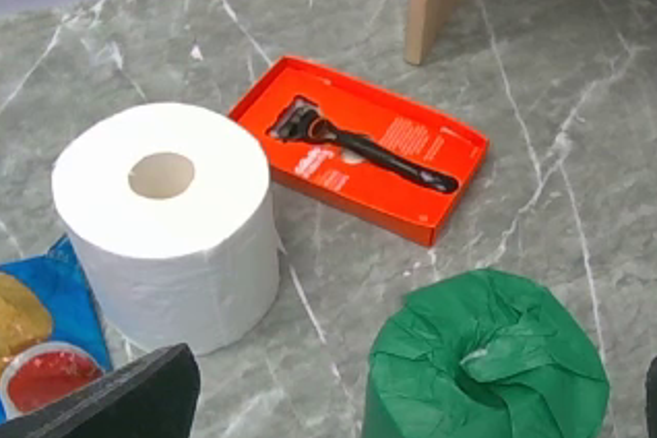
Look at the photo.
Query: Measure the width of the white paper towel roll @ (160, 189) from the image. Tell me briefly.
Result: Something like 106 mm.
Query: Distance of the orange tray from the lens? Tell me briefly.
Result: Somewhere near 594 mm.
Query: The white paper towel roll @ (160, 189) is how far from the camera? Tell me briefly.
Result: Maybe 444 mm.
